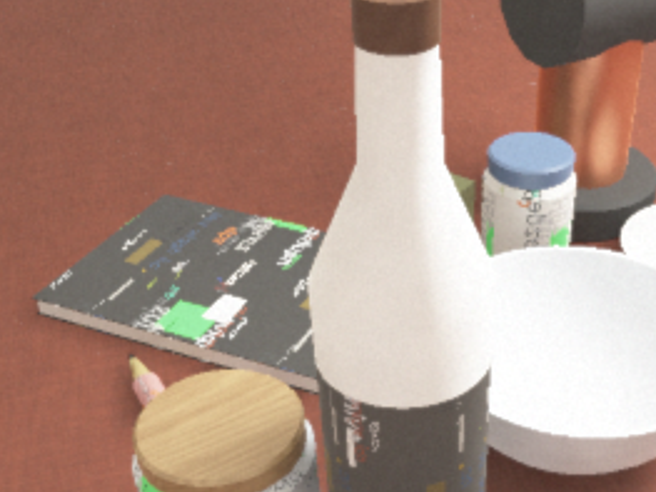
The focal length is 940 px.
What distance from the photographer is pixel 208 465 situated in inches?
16.62

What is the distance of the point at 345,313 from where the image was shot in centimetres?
35.7

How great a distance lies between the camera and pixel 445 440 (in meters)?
0.38

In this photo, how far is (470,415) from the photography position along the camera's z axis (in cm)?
38.5

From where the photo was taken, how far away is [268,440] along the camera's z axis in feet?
1.42
